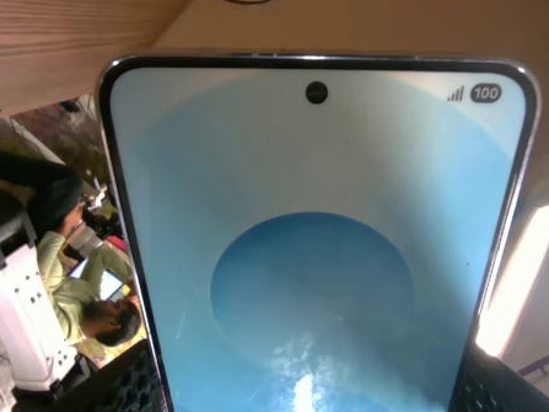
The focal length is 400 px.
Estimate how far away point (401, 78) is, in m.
0.065
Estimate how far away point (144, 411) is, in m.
0.089
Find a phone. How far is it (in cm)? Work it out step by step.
Location: (316, 172)
Edge pixels: (130, 247), (500, 247)
Size in pixels = 500 - 130 = 370 px
True size ≈ 7.2 cm
Distance from the camera = focal length * true size / size in pixels = 400 * 7.2 / 370 = 7.8 cm
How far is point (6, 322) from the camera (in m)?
0.456
